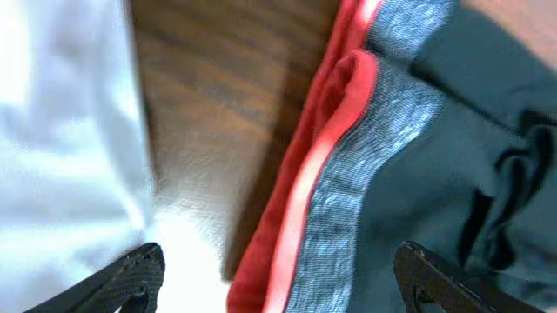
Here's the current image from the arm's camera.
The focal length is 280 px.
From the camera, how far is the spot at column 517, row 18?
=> 20.0 centimetres
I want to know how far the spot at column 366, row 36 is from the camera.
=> 13.5 centimetres
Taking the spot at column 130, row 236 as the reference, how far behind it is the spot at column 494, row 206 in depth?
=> 8.2 centimetres
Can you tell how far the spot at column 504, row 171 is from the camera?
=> 21.2 centimetres
